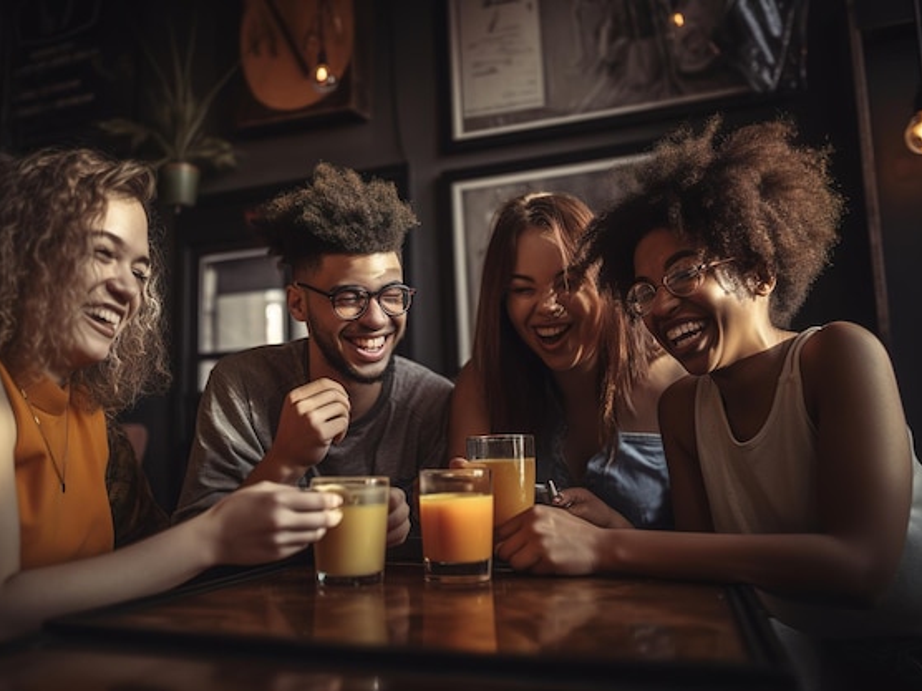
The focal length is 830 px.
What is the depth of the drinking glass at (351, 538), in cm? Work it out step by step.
Endpoints: (350, 476), (350, 584)
Real size ≈ 15.6 cm
Size in pixels = 584 - 476 = 108 px
Distance from the camera = focal length · real size / size in pixels = 830 · 15.6 / 108 = 119.9 cm
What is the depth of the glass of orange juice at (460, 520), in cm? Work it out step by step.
Endpoints: (456, 468), (456, 586)
Real size ≈ 17.7 cm
Size in pixels = 586 - 468 = 118 px
Distance from the camera = focal length · real size / size in pixels = 830 · 17.7 / 118 = 124.5 cm
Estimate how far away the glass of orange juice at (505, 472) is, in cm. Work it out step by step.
Endpoints: (499, 434), (499, 524)
Real size ≈ 16.1 cm
Size in pixels = 524 - 434 = 90 px
Distance from the camera = focal length · real size / size in pixels = 830 · 16.1 / 90 = 148.5 cm
